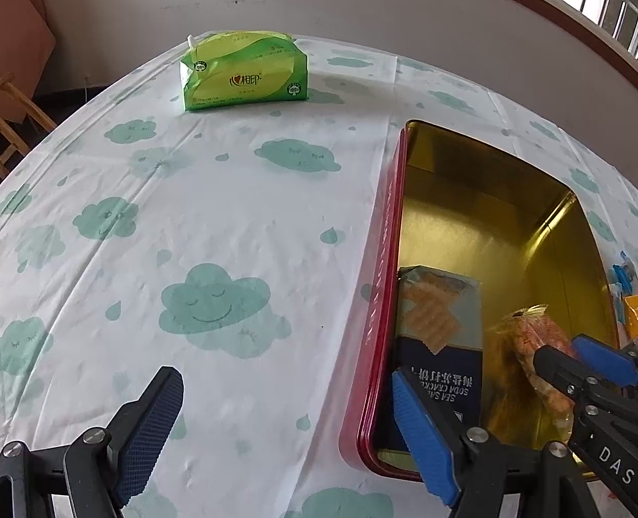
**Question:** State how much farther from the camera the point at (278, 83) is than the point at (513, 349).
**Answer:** Roughly 11.9 cm farther from the camera.

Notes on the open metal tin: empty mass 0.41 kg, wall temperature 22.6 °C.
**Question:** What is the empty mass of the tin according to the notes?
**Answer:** The tin's empty mass is 0.41 kg.

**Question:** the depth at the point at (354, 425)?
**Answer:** Maybe 14.6 cm.

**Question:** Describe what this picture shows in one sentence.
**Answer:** Black gripper jaws with blue pads are over a table with a cloud-patterned cloth, where an open tin with a gold inside holds packaged snacks and a green packet sits toward the back.

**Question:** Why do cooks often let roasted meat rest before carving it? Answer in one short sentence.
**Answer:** Resting helps the meat keep more of its juices when it is cut.

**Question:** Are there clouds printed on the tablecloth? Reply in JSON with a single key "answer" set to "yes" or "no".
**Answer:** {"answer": "yes"}

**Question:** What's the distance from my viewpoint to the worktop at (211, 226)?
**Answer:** 20.8 cm, roughly.

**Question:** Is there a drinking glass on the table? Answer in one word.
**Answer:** No

